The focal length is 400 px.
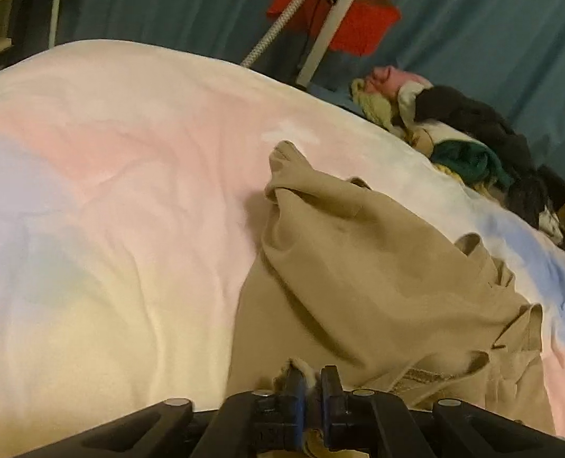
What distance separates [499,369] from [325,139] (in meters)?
0.297

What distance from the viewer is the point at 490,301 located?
278 mm

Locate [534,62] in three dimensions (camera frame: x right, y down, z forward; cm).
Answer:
(102.7, -73.5, 131.9)

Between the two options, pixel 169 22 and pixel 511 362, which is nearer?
pixel 511 362

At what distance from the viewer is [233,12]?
4.724 feet

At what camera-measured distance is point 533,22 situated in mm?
1230

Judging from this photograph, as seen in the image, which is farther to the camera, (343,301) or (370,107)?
(370,107)

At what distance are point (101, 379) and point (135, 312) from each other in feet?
0.140

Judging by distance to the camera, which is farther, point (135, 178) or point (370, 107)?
point (370, 107)

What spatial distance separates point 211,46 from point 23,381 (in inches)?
64.71

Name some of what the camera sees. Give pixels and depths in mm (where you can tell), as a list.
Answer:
- white tripod (337, 3)
- teal curtain (549, 8): 1174 mm
- pastel tie-dye blanket (100, 188)
- red cloth (364, 24): 1135 mm
- khaki garment (380, 277)

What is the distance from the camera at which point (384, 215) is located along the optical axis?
272 mm

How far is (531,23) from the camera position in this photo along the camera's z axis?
48.69 inches

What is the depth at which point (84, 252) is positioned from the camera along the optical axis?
0.203 metres

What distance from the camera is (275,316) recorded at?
0.210 metres

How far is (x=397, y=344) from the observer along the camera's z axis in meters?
0.209

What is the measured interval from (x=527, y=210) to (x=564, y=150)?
2.049 ft

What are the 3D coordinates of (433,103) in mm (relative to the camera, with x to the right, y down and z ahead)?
(490, -428, 1208)
